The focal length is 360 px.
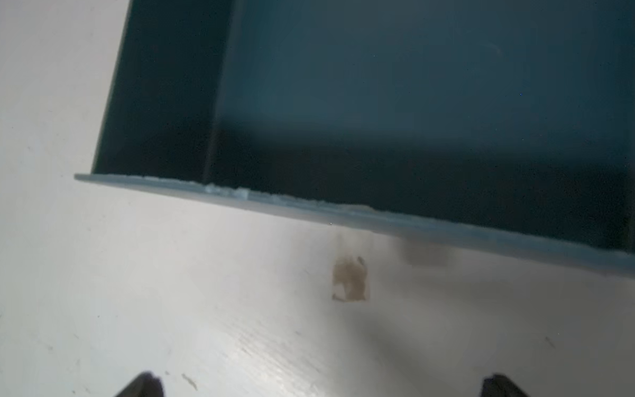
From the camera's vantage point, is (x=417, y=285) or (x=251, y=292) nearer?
(x=417, y=285)

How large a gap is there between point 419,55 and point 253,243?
0.349ft

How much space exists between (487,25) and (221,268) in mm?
152

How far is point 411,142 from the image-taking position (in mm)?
147

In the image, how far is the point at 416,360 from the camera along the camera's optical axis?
0.455ft

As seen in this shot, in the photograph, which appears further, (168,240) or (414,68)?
(168,240)

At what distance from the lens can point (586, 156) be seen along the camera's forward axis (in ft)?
0.420

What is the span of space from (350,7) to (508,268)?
12.3 cm

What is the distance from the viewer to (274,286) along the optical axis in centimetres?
16.1

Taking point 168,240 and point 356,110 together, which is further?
point 168,240

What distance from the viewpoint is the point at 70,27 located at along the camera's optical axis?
23.5 centimetres

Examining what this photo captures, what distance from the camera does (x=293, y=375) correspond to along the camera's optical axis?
15.3 cm

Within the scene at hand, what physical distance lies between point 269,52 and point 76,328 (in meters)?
0.174

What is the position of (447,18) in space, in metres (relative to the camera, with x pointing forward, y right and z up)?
(0.149, 0.054, 0.071)

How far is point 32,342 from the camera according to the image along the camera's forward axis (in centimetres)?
20.4

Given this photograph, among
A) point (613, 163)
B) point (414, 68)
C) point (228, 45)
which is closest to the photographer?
point (613, 163)

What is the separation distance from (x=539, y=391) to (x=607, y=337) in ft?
0.092

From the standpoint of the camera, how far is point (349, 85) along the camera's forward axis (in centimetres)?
15.8

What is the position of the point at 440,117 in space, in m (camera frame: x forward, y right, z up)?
(0.144, 0.050, 0.031)

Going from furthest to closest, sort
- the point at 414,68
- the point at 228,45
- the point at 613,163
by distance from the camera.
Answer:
the point at 228,45 → the point at 414,68 → the point at 613,163

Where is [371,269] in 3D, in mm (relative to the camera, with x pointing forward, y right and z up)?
(148, 23, -27)

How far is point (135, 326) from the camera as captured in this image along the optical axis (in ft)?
0.598

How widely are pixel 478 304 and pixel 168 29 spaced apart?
15.9 cm
